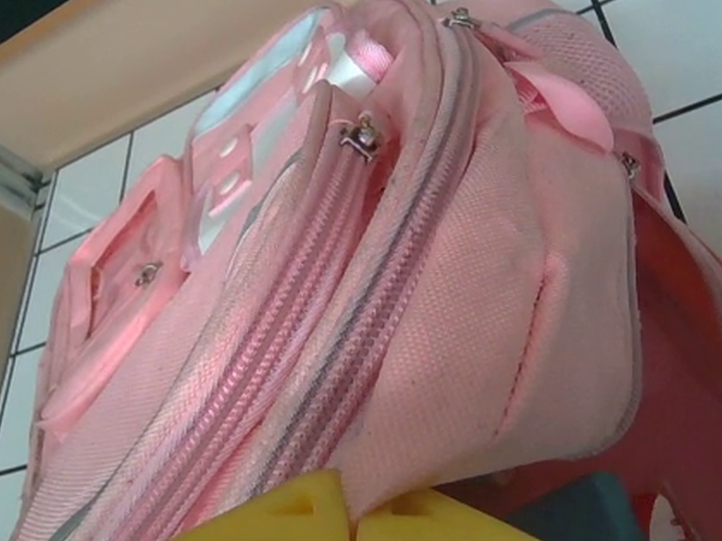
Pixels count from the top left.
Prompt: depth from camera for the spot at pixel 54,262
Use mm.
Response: 585 mm.

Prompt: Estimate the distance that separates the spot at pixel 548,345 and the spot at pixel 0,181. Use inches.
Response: 27.9 in.

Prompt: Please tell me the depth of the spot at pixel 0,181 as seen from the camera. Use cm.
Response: 68.3 cm.

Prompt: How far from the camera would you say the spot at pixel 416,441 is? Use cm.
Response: 8.8 cm.

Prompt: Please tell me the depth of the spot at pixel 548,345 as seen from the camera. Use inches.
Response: 4.1 in.

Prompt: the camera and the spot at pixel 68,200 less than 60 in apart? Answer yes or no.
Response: Yes.

